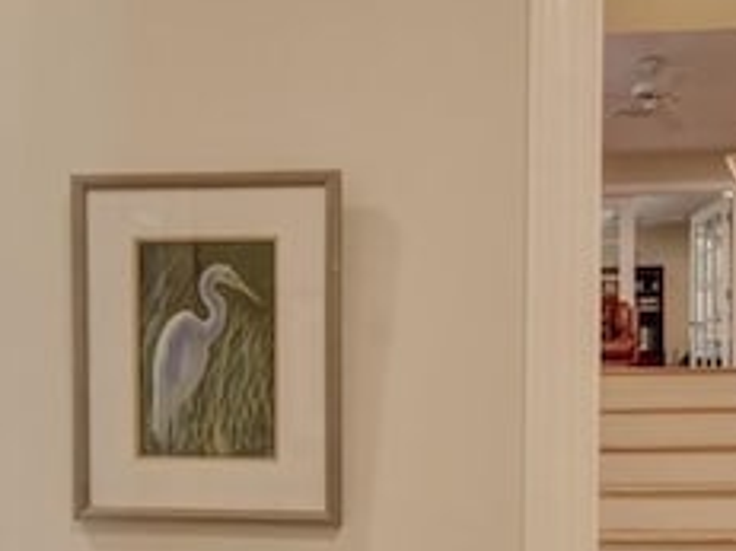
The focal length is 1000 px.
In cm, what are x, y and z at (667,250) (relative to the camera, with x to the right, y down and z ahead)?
(282, -21, 941)

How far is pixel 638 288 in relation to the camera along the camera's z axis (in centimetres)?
929

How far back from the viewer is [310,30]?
1414mm

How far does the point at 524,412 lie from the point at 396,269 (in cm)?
26

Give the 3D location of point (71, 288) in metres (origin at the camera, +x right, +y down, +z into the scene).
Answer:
(-0.41, 0.02, 1.40)

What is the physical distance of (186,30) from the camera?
1.44 m

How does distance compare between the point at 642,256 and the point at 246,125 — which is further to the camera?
the point at 642,256

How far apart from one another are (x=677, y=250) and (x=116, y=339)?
28.3 ft

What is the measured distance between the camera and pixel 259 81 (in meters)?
1.41

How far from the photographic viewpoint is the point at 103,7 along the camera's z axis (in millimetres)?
1458

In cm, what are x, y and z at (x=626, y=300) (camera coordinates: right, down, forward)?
(203, 22, 783)

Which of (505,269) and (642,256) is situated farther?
(642,256)

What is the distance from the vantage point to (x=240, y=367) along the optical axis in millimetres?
1351

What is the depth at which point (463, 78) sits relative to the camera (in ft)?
4.51

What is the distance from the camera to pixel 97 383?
54.0 inches

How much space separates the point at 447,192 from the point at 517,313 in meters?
0.19

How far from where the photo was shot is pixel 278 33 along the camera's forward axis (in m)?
1.42

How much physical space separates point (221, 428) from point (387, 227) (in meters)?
0.35

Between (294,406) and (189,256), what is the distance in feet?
0.81

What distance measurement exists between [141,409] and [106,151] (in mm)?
360

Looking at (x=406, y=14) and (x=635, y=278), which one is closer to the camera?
(x=406, y=14)
